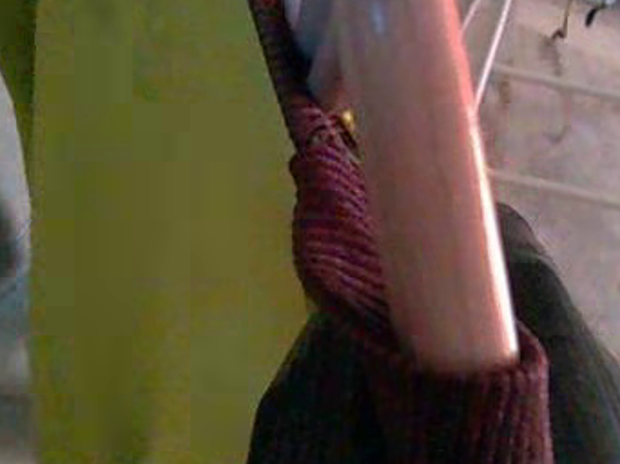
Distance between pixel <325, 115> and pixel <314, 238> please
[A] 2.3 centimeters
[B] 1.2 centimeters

B

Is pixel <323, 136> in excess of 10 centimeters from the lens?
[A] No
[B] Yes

A

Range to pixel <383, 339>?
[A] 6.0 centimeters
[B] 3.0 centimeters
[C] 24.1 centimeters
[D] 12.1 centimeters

A

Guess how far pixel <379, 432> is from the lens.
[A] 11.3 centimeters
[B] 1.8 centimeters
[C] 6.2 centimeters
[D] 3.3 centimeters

C

